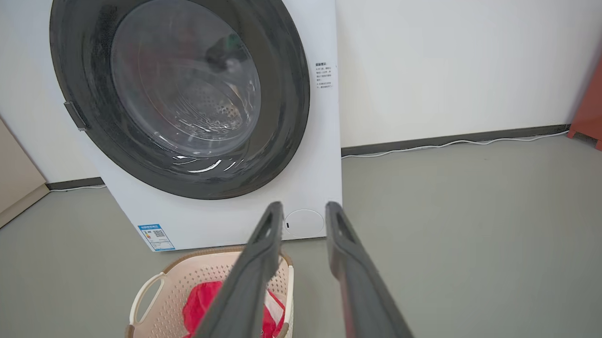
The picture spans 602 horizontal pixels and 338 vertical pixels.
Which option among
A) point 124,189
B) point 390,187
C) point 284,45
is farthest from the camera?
point 390,187

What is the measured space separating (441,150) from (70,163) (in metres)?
1.661

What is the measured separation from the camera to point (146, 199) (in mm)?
589

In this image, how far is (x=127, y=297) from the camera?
600 millimetres

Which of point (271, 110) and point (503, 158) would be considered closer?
point (271, 110)

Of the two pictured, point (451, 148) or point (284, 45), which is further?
point (451, 148)

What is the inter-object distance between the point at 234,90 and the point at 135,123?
0.733 ft

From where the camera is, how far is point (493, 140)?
95.7cm

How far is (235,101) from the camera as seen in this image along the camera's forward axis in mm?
478

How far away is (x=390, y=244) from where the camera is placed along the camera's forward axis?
0.630m

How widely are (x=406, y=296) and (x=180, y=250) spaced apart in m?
0.631

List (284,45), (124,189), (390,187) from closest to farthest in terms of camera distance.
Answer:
1. (284,45)
2. (124,189)
3. (390,187)

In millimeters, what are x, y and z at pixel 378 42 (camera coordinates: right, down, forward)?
(256, -418, 768)

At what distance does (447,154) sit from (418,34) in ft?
1.525

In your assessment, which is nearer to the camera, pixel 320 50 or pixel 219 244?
pixel 320 50

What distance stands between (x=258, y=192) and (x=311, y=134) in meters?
0.197

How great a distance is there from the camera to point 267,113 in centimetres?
45.1

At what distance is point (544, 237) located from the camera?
571 millimetres

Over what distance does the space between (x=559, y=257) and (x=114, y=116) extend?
40.82 inches

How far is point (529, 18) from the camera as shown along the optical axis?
71.4 centimetres

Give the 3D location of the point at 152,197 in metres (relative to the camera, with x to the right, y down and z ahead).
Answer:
(-0.373, 0.072, 0.585)

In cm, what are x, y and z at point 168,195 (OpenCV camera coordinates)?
(-32.8, 6.5, 58.0)

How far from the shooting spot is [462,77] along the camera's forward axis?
32.45 inches
